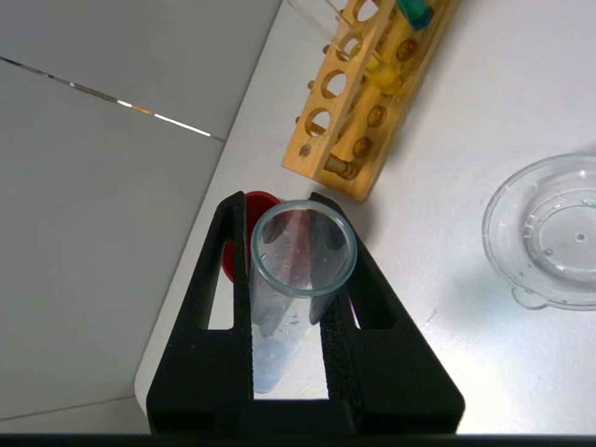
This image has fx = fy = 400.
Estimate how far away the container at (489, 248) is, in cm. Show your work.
True span ≈ 9.8 cm
Opposite edges: (562, 154), (562, 308)
Apparent span = 308 − 154 = 154 px
Distance = focal length × true span ÷ apparent span = 400 × 9.8 ÷ 154 = 25.5 cm
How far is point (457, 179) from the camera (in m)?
0.306
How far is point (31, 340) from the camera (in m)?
0.465
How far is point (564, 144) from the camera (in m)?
0.261
